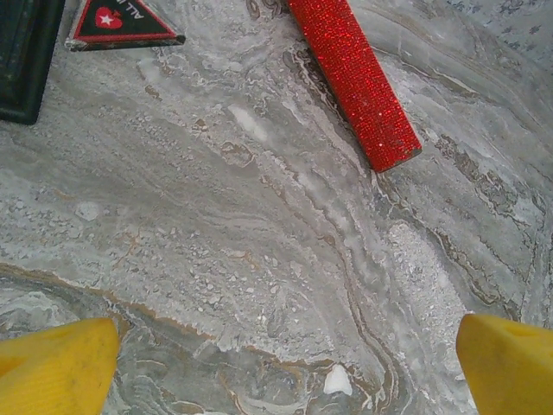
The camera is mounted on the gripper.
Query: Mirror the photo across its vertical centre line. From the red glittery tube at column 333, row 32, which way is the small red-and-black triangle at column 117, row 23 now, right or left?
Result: right
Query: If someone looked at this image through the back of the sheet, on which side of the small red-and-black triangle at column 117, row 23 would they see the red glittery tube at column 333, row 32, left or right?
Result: left
